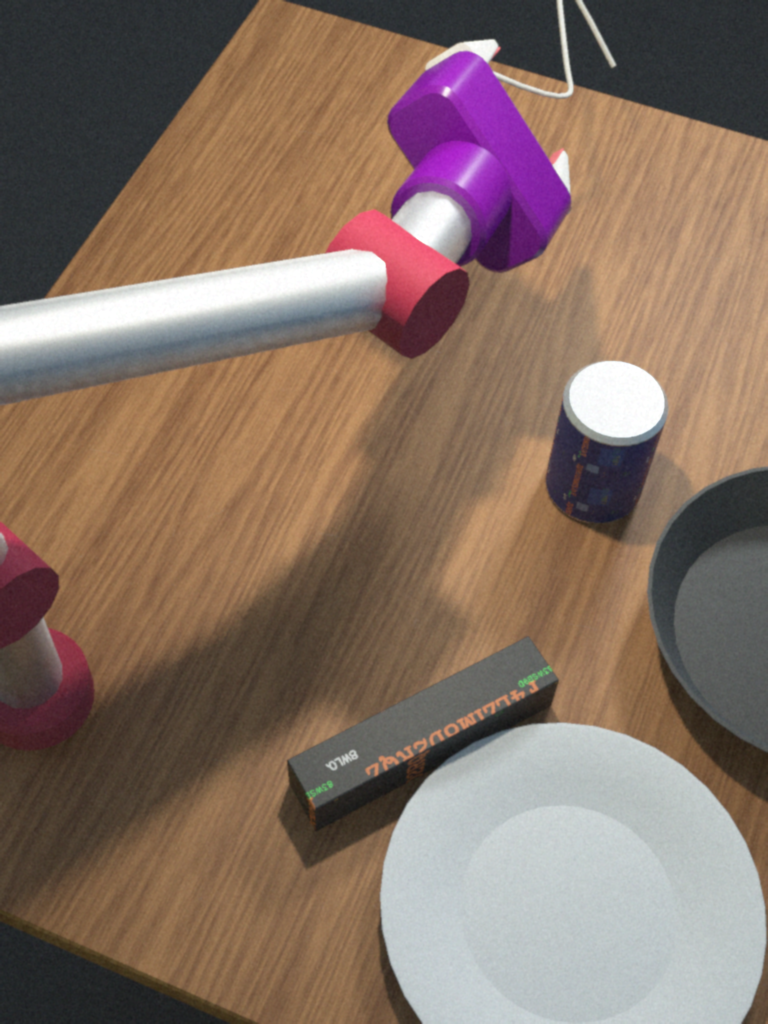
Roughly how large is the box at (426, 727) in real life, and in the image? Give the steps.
Physical size: about 18.8 cm
Endpoints: (297, 797), (547, 664)
Apparent size = sqrt((547 - 297)^2 + (797 - 664)^2) = 283 px
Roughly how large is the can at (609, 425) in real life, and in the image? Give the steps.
Physical size: about 12.4 cm
Endpoints: (586, 521), (625, 363)
Apparent size = sqrt((625 - 586)^2 + (521 - 363)^2) = 163 px
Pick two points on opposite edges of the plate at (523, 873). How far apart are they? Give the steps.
Physical size: about 23.8 cm
Endpoints: (383, 873), (757, 873)
Apparent size = 757 - 383 = 374 px
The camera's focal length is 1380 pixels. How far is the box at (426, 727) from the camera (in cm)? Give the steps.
Distance = focal length * physical size / apparent size = 1380 * 18.8 / 283 = 91.7 cm
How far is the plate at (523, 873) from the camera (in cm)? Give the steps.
Distance = focal length * physical size / apparent size = 1380 * 23.8 / 374 = 87.8 cm
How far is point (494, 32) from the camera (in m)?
2.502
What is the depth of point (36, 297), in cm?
213.9
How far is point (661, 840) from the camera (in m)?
0.902
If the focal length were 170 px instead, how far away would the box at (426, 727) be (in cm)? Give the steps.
Distance = focal length * physical size / apparent size = 170 * 18.8 / 283 = 11.3 cm
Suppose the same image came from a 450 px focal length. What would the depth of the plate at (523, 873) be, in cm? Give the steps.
Distance = focal length * physical size / apparent size = 450 * 23.8 / 374 = 28.6 cm
